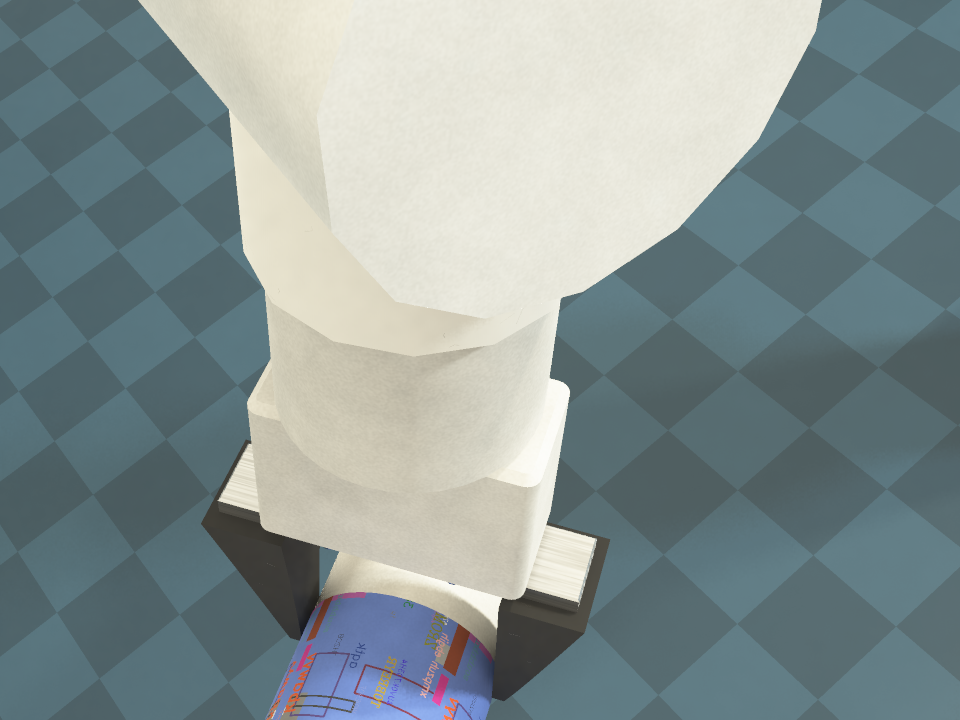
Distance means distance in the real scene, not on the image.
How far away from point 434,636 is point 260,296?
1.606 feet

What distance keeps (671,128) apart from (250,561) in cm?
20.2

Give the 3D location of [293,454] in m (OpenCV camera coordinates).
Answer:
(-0.045, 0.023, 0.318)

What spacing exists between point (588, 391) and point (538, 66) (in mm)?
559

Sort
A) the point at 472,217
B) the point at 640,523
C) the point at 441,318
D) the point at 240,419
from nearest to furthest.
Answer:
the point at 472,217, the point at 441,318, the point at 640,523, the point at 240,419

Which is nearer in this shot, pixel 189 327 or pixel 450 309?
pixel 450 309

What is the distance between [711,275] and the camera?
0.770 meters

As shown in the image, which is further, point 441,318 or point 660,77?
point 441,318

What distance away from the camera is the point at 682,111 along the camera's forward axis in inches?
8.44

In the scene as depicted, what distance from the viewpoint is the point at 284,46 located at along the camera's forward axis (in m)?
0.178

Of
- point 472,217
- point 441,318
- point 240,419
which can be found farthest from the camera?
point 240,419

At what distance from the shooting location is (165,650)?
70.7 cm

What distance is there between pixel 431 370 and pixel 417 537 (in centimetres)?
7.8

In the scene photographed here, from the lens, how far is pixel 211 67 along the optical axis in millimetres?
207

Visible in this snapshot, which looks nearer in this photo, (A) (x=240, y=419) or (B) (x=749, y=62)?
(B) (x=749, y=62)

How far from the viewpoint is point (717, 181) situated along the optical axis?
232 millimetres

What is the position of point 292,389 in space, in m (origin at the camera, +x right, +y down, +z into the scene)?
(-0.040, 0.006, 0.285)

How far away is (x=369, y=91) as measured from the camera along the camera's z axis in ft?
0.576

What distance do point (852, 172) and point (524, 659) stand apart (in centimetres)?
51.1

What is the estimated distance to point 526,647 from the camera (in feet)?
1.182

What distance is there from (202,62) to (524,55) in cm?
5.5

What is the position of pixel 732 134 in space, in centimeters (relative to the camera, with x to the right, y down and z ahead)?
(4.3, -3.8, 22.6)

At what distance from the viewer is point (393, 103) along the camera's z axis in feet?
0.588
